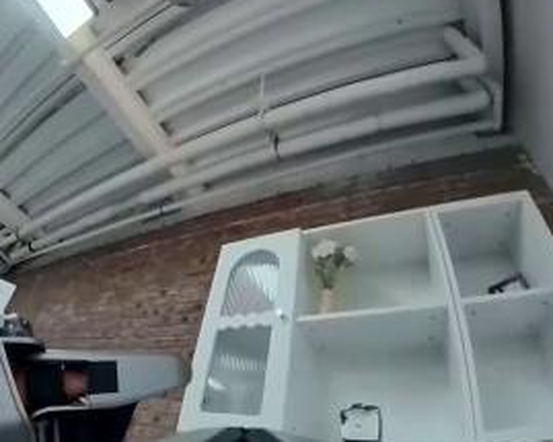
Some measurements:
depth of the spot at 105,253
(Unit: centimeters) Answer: Depth: 227.5 centimeters.
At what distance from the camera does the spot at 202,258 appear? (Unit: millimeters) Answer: 1750 millimeters or so.
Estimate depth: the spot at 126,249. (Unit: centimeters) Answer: Its depth is about 218.2 centimeters.
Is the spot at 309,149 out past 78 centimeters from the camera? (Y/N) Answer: Y
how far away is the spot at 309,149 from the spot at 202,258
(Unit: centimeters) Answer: About 84.5 centimeters, straight-line.
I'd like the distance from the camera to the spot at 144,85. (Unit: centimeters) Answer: Somewhere near 182.8 centimeters.
